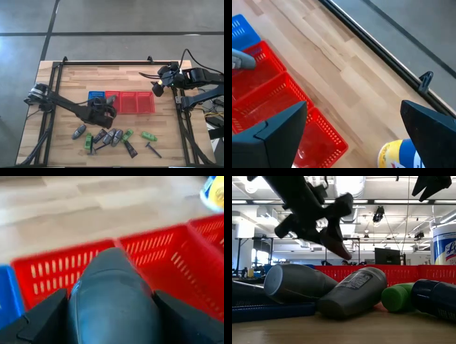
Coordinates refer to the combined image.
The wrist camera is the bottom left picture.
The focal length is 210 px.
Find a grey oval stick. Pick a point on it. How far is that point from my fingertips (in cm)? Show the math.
Where the fingertips would meet: pixel (109, 298), depth: about 11.0 cm
Grey oval stick: pixel (112, 304), depth: about 7.8 cm
Forward = object depth - fingertip depth = 7.8 - 11.0 = -3.2 cm
Right of the fingertips: about -0.2 cm
Down from the fingertips: about -0.3 cm
Distance = sqrt(forward^2 + right^2 + down^2) = sqrt((-3.2)^2 + (-0.2)^2 + (-0.3)^2) = 3.2 cm
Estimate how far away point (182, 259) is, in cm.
28.8
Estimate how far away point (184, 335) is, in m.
0.073
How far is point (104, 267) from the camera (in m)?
0.103
